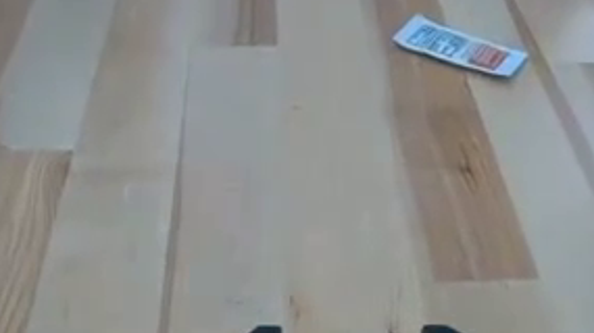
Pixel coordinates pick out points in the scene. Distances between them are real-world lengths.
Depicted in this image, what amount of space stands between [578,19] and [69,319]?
317mm

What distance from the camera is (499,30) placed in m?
0.38

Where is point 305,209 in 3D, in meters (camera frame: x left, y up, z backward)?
(-0.003, -0.018, -0.272)

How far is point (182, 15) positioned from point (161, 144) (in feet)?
0.36

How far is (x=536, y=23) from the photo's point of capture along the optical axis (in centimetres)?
38.6

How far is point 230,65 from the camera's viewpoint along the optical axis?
34.6 cm

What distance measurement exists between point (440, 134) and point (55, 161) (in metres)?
0.17

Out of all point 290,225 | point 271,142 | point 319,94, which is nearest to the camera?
point 290,225

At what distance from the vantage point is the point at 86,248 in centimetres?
25.3

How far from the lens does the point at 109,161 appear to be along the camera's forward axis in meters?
0.29

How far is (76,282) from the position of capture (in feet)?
0.79

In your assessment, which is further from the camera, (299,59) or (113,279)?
(299,59)

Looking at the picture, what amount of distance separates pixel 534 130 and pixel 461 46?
0.07 metres

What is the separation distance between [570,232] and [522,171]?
37mm

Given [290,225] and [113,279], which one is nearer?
[113,279]

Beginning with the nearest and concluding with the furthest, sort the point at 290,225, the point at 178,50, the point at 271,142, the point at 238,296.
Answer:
the point at 238,296 → the point at 290,225 → the point at 271,142 → the point at 178,50

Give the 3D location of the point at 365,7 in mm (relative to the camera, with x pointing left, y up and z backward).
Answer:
(-39, 89, -395)

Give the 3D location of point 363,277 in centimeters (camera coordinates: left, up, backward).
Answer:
(-2.5, -4.1, -24.6)

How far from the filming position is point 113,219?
0.27m

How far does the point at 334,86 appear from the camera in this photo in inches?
13.23

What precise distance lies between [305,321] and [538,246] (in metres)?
0.10

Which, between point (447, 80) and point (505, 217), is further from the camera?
point (447, 80)

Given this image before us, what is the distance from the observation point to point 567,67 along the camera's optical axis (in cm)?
35.4
